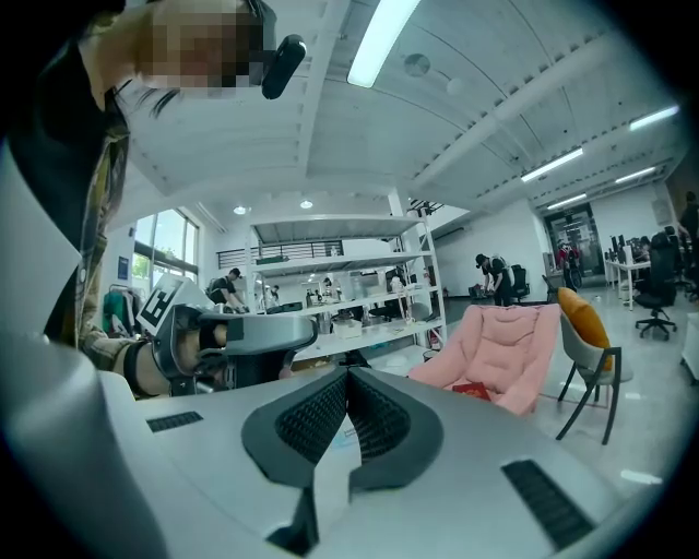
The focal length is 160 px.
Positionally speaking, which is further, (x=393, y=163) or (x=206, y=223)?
(x=206, y=223)

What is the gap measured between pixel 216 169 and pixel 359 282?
2.349m

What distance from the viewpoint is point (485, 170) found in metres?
2.220

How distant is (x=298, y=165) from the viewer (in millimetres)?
1771

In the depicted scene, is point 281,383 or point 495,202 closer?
point 281,383

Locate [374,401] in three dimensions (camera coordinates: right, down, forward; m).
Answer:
(0.013, 0.064, 0.079)

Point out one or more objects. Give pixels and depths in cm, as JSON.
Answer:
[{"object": "red book", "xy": [473, 390], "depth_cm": 67.8}]

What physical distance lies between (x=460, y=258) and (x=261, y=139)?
19.300ft

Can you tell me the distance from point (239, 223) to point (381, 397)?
639.8 centimetres

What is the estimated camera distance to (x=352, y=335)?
5.647ft

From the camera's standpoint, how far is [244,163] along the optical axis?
1618mm

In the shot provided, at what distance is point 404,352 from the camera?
2165mm

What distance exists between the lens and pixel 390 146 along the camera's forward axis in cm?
181.6

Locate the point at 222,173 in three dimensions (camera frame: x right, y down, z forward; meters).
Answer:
(-1.704, -1.485, 1.634)

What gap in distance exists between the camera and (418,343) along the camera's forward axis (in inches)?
91.98

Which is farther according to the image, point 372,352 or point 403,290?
point 372,352

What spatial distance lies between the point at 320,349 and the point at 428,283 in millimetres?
1441

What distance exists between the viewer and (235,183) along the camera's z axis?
5.847 ft
